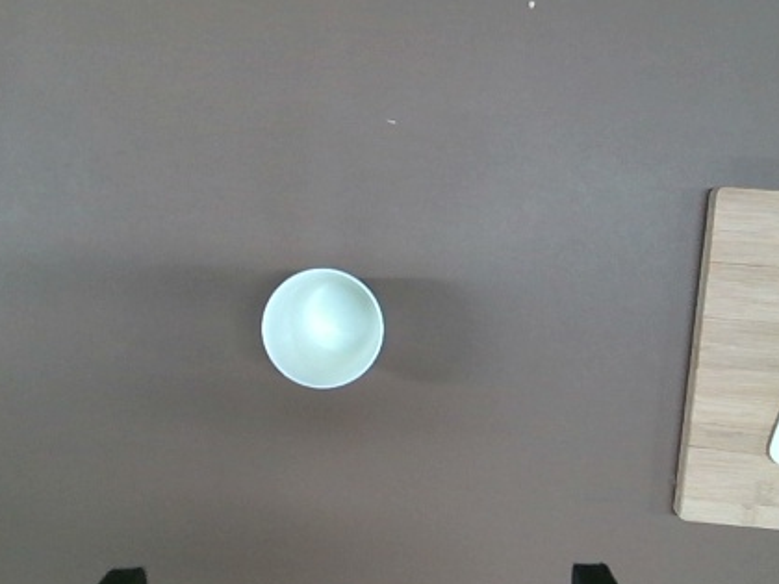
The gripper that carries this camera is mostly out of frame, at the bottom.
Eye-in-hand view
[request] Tell me how far into the scene the cup sits, measured from the camera.
[reply] roughly 21.1 inches
[request] How far to the left or right of where the gripper is pointing is the cup?
[reply] left 1.9 inches
[request] Looking at this wrist-camera photo, should the end effector go up or down to be pointed right at the cup?
[reply] up
